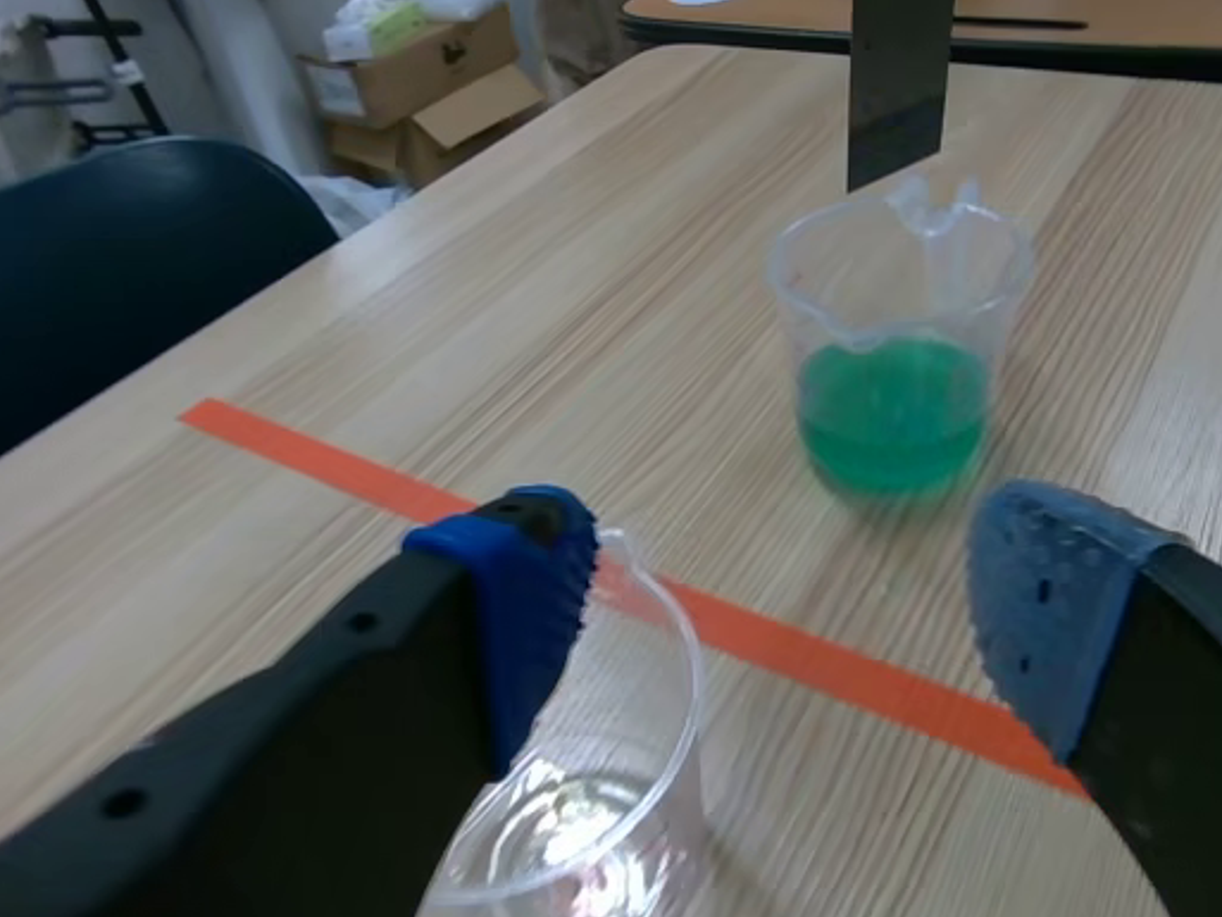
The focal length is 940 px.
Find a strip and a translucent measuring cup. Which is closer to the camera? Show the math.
Strip: at (882, 689), depth ≈ 29.8 cm
Translucent measuring cup: at (899, 289), depth ≈ 39.0 cm
Depths: 29.8 < 39.0
Closer: strip
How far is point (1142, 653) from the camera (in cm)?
10.3
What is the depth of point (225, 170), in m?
0.579
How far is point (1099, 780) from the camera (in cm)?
11.3
